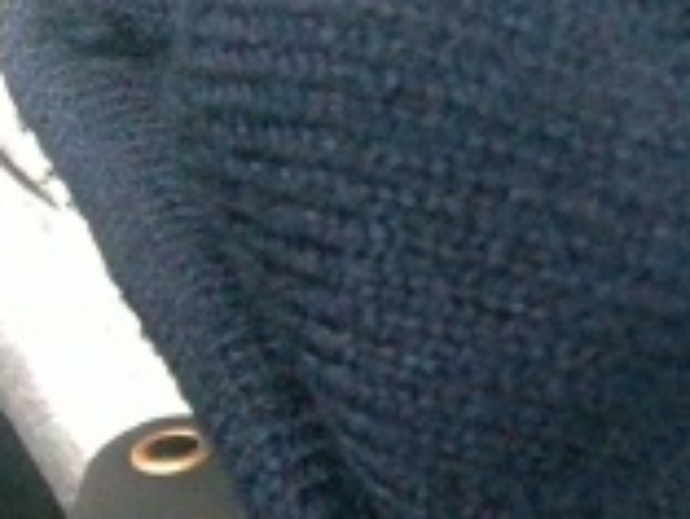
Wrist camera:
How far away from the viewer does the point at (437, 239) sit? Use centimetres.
6.0 cm
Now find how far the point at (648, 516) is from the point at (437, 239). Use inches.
0.9 in
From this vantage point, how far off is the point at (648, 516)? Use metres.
0.059 m
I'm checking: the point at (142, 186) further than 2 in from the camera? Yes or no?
Yes
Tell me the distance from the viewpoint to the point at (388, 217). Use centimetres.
6.1 cm
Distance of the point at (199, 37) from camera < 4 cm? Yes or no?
No
